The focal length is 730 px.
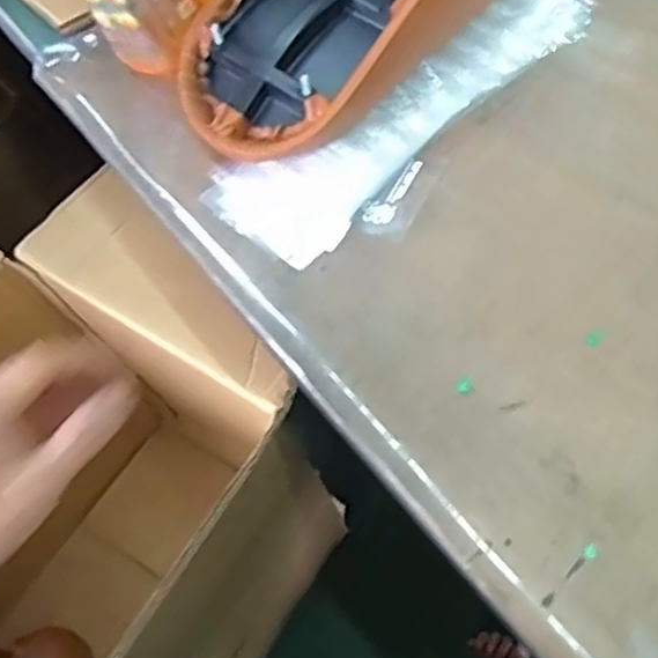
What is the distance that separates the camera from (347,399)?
1.675 ft

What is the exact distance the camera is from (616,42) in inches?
24.18

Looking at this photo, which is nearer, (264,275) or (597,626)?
(597,626)

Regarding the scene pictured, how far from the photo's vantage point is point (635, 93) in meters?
0.59

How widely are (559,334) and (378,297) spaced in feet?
0.44

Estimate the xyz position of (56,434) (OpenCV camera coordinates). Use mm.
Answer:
(-133, 50, 407)

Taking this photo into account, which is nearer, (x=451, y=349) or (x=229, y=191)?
(x=451, y=349)

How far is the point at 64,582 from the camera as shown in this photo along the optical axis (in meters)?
1.23

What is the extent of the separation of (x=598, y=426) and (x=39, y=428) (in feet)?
1.08

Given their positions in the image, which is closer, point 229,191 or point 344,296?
point 344,296

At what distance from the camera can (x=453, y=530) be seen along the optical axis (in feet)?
1.53

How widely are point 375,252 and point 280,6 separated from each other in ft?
0.79

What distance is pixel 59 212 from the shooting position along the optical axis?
0.89 meters

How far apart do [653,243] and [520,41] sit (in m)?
0.24

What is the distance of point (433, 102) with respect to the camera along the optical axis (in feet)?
2.00

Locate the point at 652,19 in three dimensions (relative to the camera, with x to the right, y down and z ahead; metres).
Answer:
(0.303, -0.291, 0.619)

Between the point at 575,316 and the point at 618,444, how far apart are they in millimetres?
97

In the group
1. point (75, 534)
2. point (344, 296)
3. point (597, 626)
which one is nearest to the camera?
point (597, 626)

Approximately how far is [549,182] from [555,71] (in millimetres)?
119

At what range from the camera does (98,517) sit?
1.25 metres

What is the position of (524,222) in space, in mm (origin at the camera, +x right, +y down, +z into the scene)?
(155, -84, 555)

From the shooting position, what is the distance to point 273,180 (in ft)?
1.99

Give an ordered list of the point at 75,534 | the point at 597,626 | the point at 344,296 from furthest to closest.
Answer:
the point at 75,534
the point at 344,296
the point at 597,626
